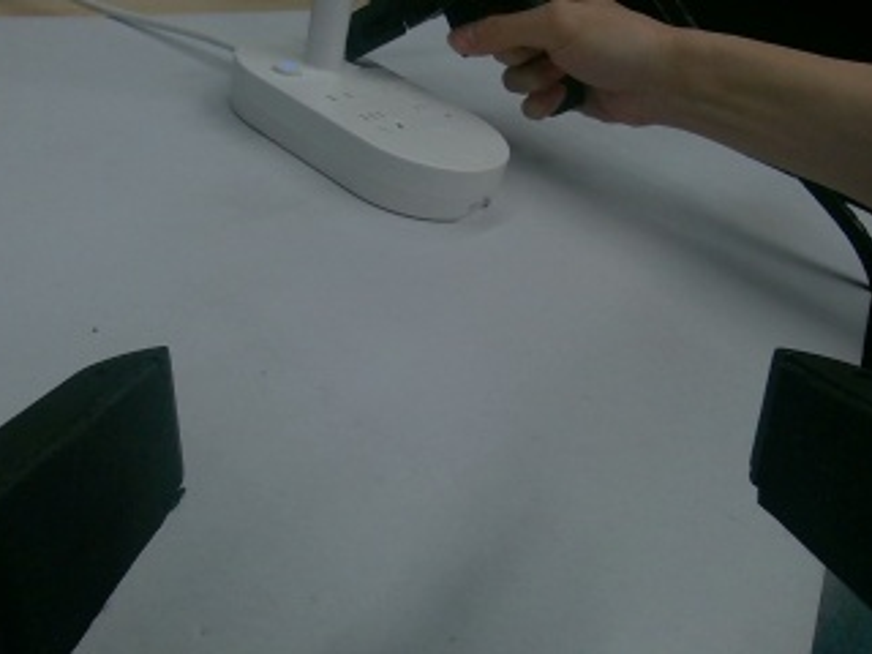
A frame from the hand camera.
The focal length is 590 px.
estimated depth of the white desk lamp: 0.296 m
